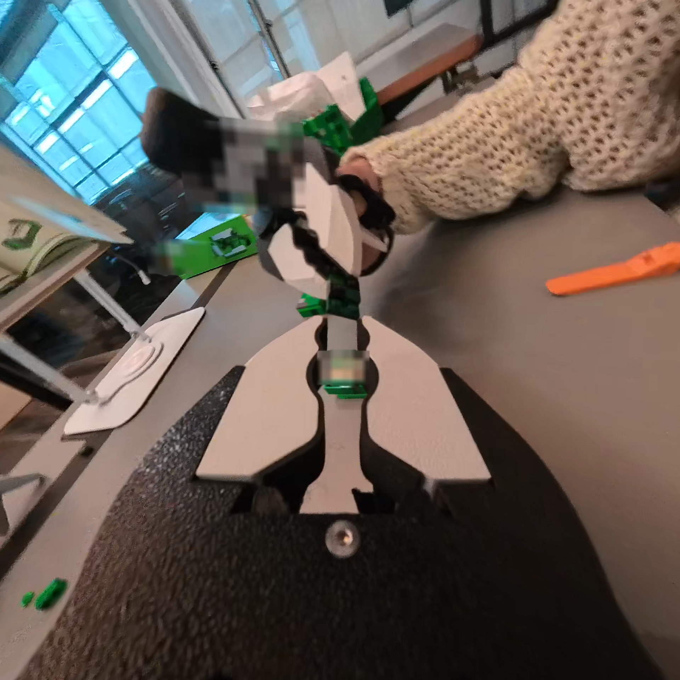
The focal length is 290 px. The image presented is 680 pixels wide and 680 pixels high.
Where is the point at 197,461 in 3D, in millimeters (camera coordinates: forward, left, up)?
(66, 33, -28)

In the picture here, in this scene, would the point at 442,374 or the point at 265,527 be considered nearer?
the point at 265,527

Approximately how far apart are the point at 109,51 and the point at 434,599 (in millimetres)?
5545

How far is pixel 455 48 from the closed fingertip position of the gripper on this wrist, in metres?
0.952

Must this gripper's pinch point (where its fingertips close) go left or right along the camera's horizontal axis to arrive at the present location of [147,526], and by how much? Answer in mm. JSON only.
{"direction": "left", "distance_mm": 37}

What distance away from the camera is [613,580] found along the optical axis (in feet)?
0.371

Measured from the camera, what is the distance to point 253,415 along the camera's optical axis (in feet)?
0.254

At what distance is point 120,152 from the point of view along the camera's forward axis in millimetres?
4155

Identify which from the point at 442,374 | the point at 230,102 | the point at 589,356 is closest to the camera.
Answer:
the point at 442,374

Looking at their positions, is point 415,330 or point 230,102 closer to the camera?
point 415,330

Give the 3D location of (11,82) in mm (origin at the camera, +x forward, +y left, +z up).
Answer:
(3561, 4096, 3216)

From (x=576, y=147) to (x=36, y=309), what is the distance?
13.755 ft

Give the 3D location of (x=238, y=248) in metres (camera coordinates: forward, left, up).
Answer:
(0.577, 0.204, 0.185)

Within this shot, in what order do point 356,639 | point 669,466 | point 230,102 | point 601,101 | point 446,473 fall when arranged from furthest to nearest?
point 230,102 → point 601,101 → point 669,466 → point 446,473 → point 356,639

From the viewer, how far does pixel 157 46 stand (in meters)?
3.218

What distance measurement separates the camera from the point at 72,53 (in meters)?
3.421

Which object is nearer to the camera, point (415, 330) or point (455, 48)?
point (415, 330)

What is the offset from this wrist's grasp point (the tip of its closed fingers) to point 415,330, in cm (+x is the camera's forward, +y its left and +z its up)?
(10.6, -6.6, -0.1)

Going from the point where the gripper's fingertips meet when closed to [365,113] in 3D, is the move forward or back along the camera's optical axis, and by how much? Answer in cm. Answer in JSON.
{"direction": "forward", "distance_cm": 53.0}

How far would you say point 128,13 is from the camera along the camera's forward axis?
3039 mm

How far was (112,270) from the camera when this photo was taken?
2683 millimetres

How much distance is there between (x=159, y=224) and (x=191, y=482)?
4.161 meters

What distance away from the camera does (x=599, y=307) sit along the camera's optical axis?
0.624ft

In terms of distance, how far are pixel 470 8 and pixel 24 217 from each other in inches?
168.54

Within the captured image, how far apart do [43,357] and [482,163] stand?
448.1 centimetres

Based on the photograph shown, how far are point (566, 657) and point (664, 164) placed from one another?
1.094 feet

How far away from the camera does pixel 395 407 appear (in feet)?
0.263
